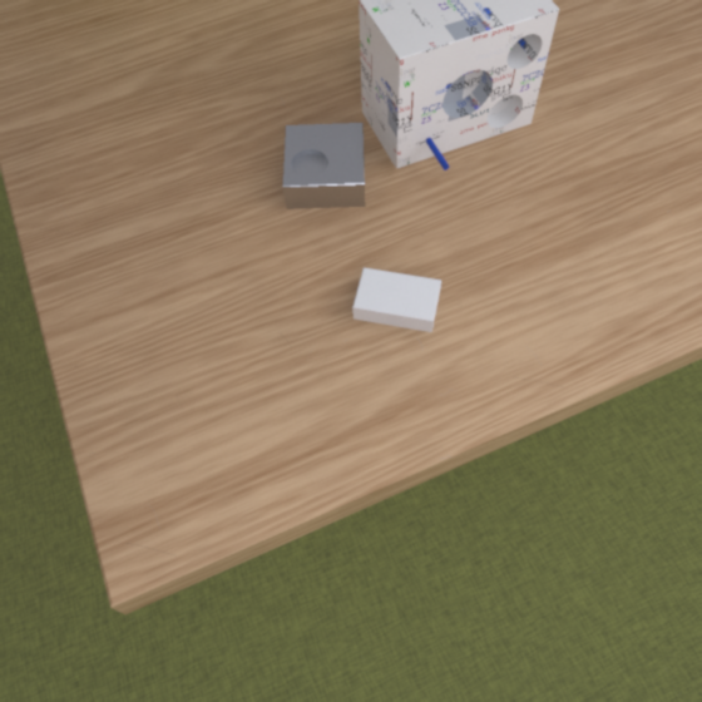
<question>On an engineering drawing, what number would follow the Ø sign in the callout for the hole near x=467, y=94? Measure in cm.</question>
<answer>~4.1 cm</answer>
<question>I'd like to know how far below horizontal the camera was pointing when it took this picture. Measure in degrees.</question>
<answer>~61 deg</answer>
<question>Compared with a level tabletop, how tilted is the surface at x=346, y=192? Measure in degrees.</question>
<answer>~90 deg</answer>
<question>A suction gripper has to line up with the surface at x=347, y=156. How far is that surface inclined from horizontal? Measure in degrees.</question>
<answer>~0 deg</answer>
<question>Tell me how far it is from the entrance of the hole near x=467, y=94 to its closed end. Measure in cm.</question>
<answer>~1.6 cm</answer>
